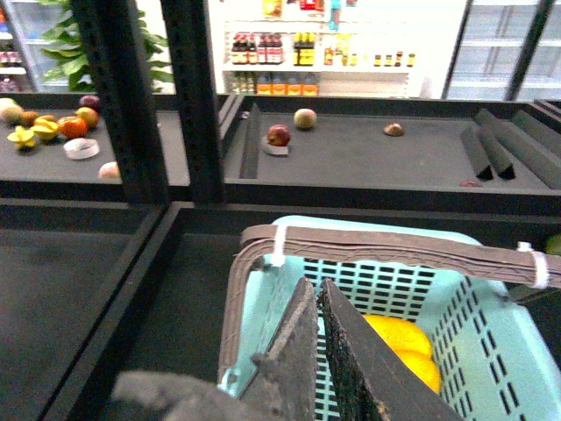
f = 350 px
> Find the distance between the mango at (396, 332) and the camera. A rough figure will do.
around 19in
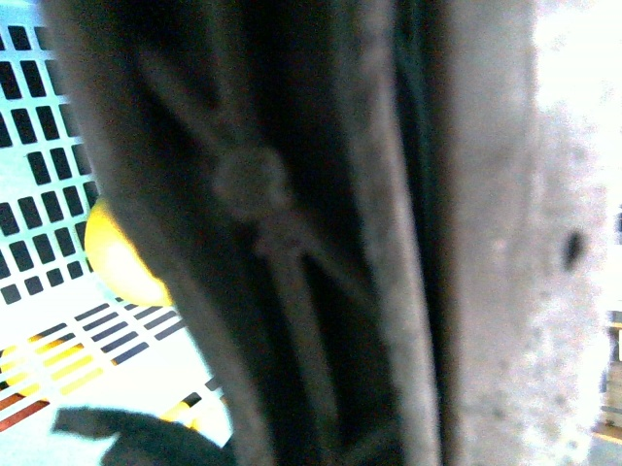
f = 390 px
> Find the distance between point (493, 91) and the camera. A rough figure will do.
around 2in
